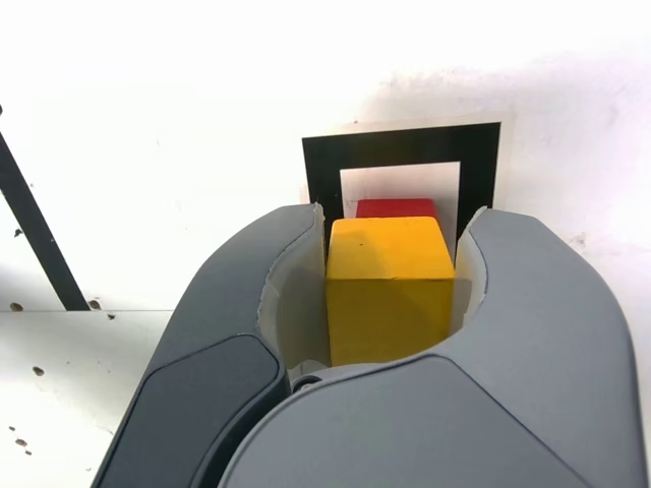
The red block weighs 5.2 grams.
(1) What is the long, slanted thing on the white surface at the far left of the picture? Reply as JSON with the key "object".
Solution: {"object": "black strip"}
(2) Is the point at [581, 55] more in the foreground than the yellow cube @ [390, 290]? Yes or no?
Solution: No
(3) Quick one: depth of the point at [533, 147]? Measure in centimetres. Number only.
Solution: 19.2
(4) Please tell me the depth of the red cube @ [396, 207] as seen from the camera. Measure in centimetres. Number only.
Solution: 20.5
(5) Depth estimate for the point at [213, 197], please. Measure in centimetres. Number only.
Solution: 22.6
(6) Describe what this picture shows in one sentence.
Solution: A grey gripper has a yellow block between its fingers, with a red block behind it inside a black outline on a white surface.
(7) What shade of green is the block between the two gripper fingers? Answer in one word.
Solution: Yellow
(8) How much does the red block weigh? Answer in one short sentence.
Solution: The red block weighs 5.2 grams.
